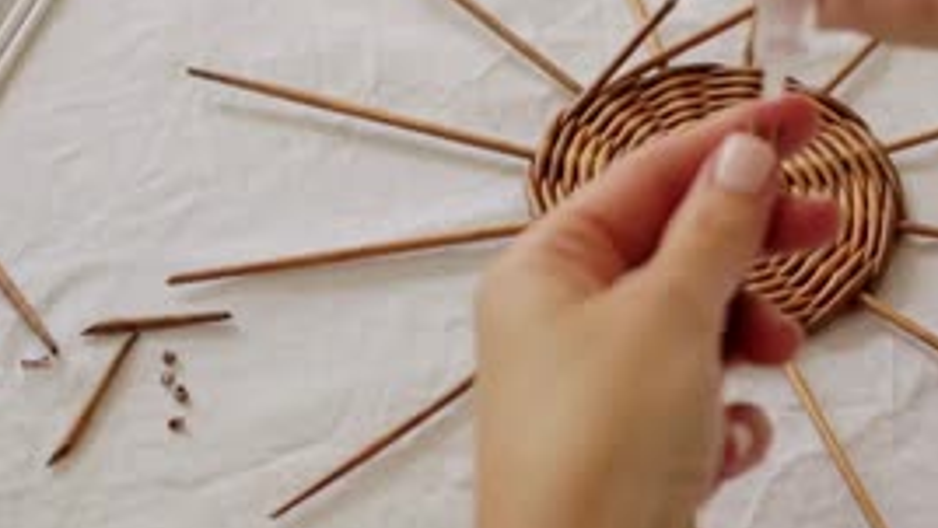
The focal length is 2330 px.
- range to the radiating spoke arrangement seen at (589, 96): 28.8 inches
- the brown woven disc length estimate: 4.3 inches
- the wooden skewer seen at (344, 253) long side: 4.3 inches
